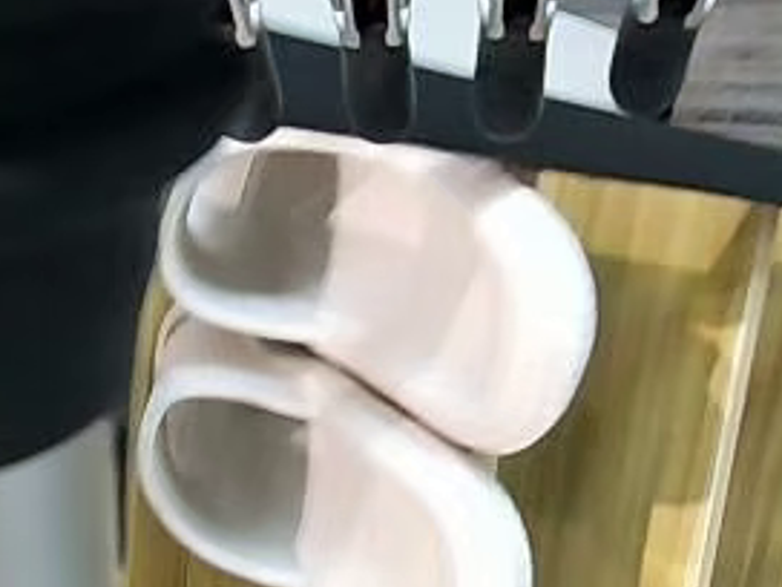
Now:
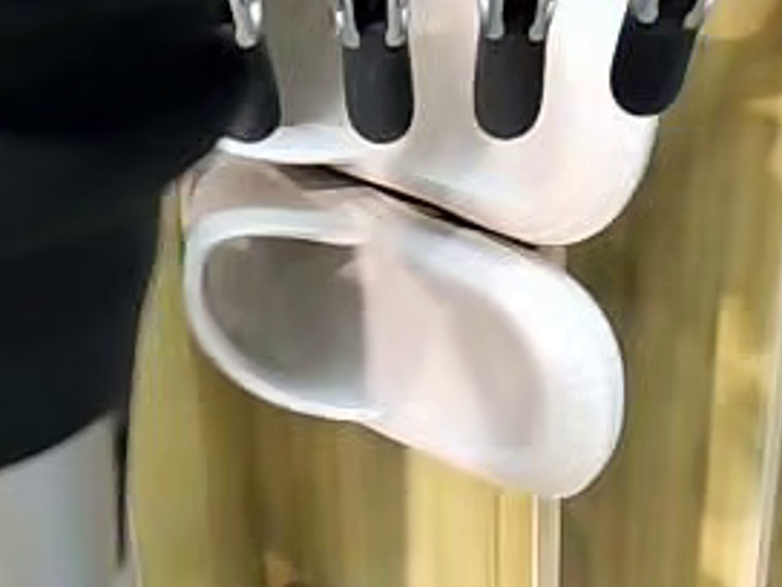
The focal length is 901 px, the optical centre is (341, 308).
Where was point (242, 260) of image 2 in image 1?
[201, 415]
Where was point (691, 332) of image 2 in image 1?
[623, 535]
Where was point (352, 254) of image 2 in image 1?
[302, 425]
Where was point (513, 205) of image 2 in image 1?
[456, 408]
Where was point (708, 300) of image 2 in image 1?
[640, 509]
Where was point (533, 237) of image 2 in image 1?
[470, 441]
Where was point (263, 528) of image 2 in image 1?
out of view
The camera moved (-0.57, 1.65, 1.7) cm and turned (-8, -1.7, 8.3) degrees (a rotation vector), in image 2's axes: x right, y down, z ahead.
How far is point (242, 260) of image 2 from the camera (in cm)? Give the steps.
In image 1: (201, 415)
Lens distortion: small
Without the rotation = (201, 415) rotated by (8, 1.7, -8.3) degrees = (237, 306)
Shift in y = 306 - 260 = 46 px
Pixels from centre = 306 - 308 = -2 px
Depth = (focal length * move down - pixels from centre * move ahead) / shift = (901 * 1.65 - (-2) * 1.7) / 46 = (1486.65 - (-3.4)) / 46 = 1490.05 / 46 = 32.4 cm
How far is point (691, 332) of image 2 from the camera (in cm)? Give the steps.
In image 1: (623, 535)
Lens distortion: small
Without the rotation = (623, 535) rotated by (8, 1.7, -8.3) degrees = (667, 363)
Shift in y = 363 - 332 = 31 px
Pixels from centre = 363 - 308 = 55 px
Depth = (focal length * move down - pixels from centre * move ahead) / shift = (901 * 1.65 - 55 * 1.7) / 31 = (1486.65 - 93.5) / 31 = 1393.15 / 31 = 44.9 cm
